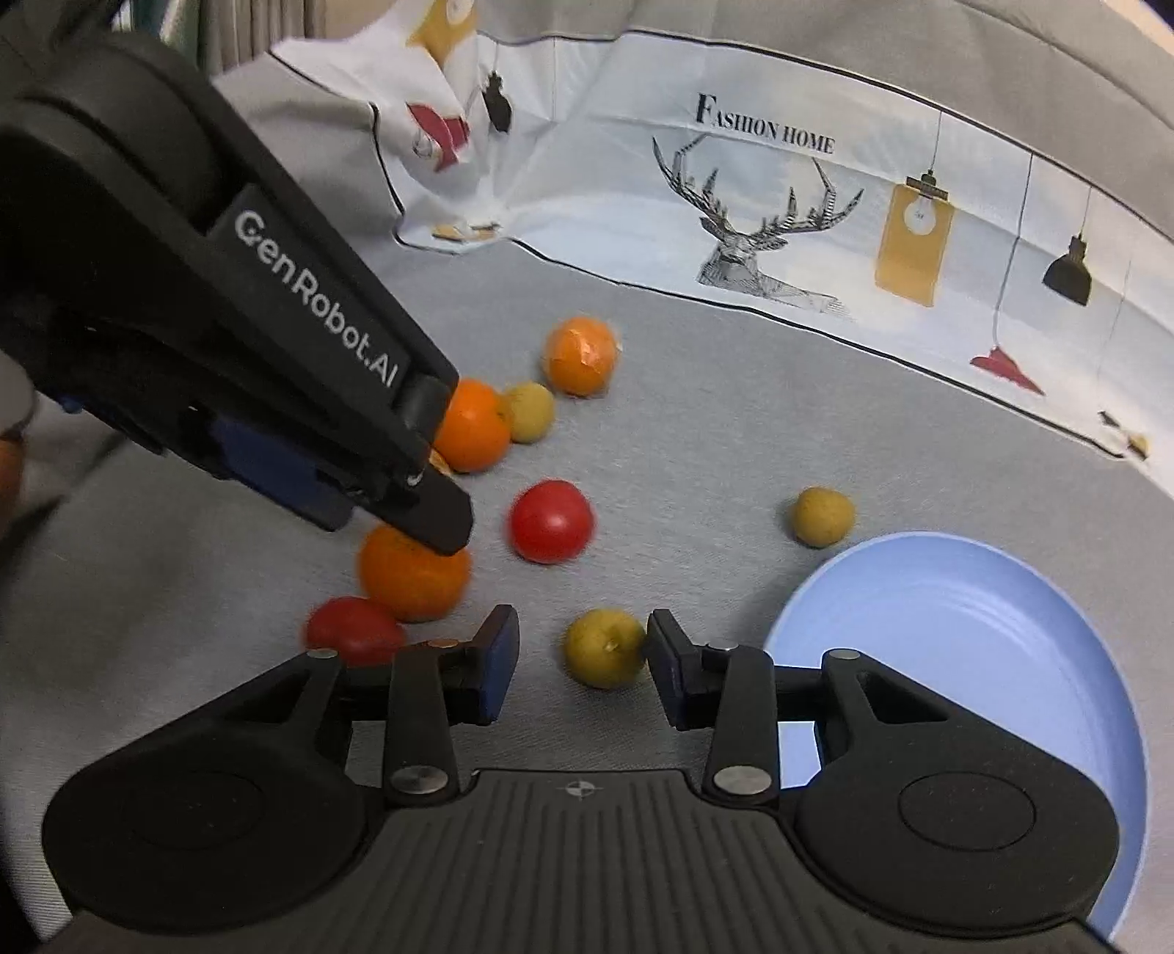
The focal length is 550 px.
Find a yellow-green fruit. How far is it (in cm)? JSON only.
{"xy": [605, 641], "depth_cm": 16.4}
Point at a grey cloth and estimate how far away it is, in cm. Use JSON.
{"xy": [165, 584], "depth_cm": 17.6}
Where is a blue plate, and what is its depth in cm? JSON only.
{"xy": [947, 610], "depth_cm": 19.0}
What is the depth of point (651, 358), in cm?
31.1
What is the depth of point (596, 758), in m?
0.157
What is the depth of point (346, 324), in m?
0.068
